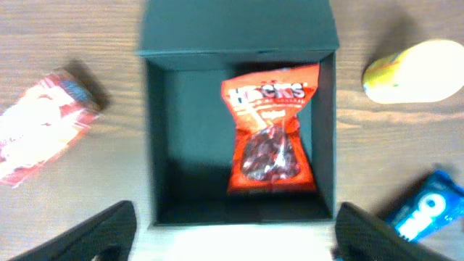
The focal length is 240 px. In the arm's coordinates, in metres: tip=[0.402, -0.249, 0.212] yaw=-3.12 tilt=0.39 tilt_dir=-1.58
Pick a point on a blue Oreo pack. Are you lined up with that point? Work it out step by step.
Blue Oreo pack: at (433, 207)
Spot straight below the gripper: (231, 145)
Offset right in the image ≈ 0.245 m
Offset up in the image ≈ -0.069 m
Image right, in the arm's axes = (cos(yaw), sin(yaw)) = (cos(-3.12), sin(-3.12)) = (-1.000, -0.022)
Image up, in the arm's axes = (-sin(yaw), cos(yaw)) = (0.022, -1.000)
Move = offset right · image right + offset up · image up = 0.245 · (-1.000, -0.022) + (-0.069) · (0.022, -1.000) = (-0.247, 0.064) m
Goal = tip + move = (0.402, -0.249) + (-0.247, 0.064) = (0.155, -0.185) m
Length of the move = √((-0.247)² + 0.064²) = 0.255 m
Lined up (within 0.02 m)? 0.255 ≥ 0.02, so no
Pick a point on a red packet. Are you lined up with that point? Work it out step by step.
Red packet: at (46, 120)
Spot straight below the gripper: (231, 145)
Offset right in the image ≈ -0.220 m
Offset up in the image ≈ 0.032 m
Image right, in the arm's axes = (cos(yaw), sin(yaw)) = (cos(-3.12), sin(-3.12)) = (-1.000, -0.022)
Image up, in the arm's axes = (-sin(yaw), cos(yaw)) = (0.022, -1.000)
Move = offset right · image right + offset up · image up = -0.220 · (-1.000, -0.022) + 0.032 · (0.022, -1.000) = (0.221, -0.027) m
Goal = tip + move = (0.402, -0.249) + (0.221, -0.027) = (0.623, -0.276) m
Length of the move = √(0.221² + (-0.027)²) = 0.223 m
Lined up (within 0.02 m)? 0.223 ≥ 0.02, so no
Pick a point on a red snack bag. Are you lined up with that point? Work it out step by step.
Red snack bag: at (266, 96)
Spot straight below the gripper: (231, 145)
Offset right in the image ≈ 0.039 m
Offset up in the image ≈ 0.061 m
Image right, in the arm's axes = (cos(yaw), sin(yaw)) = (cos(-3.12), sin(-3.12)) = (-1.000, -0.022)
Image up, in the arm's axes = (-sin(yaw), cos(yaw)) = (0.022, -1.000)
Move = offset right · image right + offset up · image up = 0.039 · (-1.000, -0.022) + 0.061 · (0.022, -1.000) = (-0.038, -0.062) m
Goal = tip + move = (0.402, -0.249) + (-0.038, -0.062) = (0.364, -0.311) m
Length of the move = √((-0.038)² + (-0.062)²) = 0.073 m
Lined up (within 0.02 m)? 0.073 ≥ 0.02, so no
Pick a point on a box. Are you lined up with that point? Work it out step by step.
Box: at (214, 40)
Spot straight below the gripper: (231, 145)
Offset right in the image ≈ -0.017 m
Offset up in the image ≈ 0.114 m
Image right, in the arm's axes = (cos(yaw), sin(yaw)) = (cos(-3.12), sin(-3.12)) = (-1.000, -0.022)
Image up, in the arm's axes = (-sin(yaw), cos(yaw)) = (0.022, -1.000)
Move = offset right · image right + offset up · image up = -0.017 · (-1.000, -0.022) + 0.114 · (0.022, -1.000) = (0.020, -0.114) m
Goal = tip + move = (0.402, -0.249) + (0.020, -0.114) = (0.422, -0.363) m
Length of the move = √(0.020² + (-0.114)²) = 0.116 m
Lined up (within 0.02 m)? 0.116 ≥ 0.02, so no
